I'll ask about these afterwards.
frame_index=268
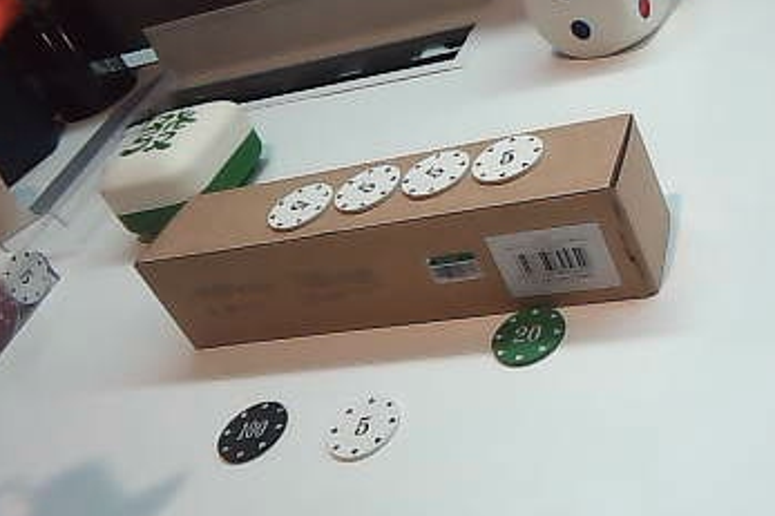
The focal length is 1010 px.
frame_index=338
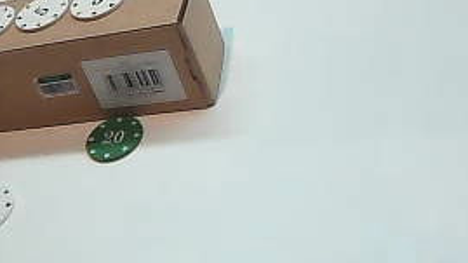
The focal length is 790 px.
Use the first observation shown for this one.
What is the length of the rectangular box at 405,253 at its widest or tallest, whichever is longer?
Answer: about 29.8 centimeters
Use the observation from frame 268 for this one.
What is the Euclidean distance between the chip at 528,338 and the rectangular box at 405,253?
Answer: about 7.7 centimeters
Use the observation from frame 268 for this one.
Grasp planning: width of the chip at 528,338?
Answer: about 3.9 centimeters
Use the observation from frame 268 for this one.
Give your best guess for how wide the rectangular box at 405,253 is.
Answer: about 9.1 centimeters
